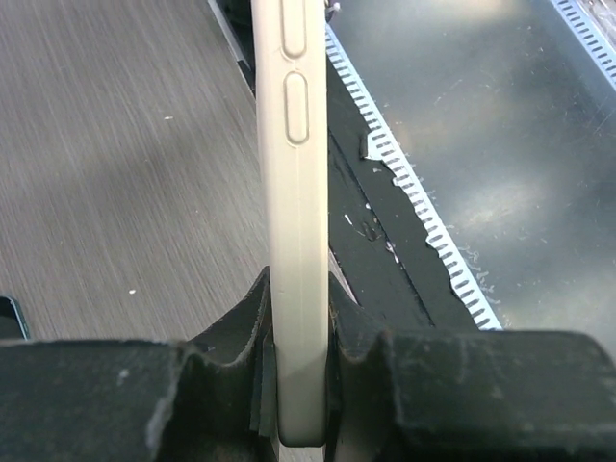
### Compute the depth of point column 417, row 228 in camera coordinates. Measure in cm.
~40.4 cm.

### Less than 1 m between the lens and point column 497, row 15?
Yes.

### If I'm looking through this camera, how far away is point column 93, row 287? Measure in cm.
~34.3 cm.

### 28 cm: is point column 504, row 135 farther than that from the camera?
Yes.

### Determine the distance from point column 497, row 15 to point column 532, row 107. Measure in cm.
~14.6 cm.

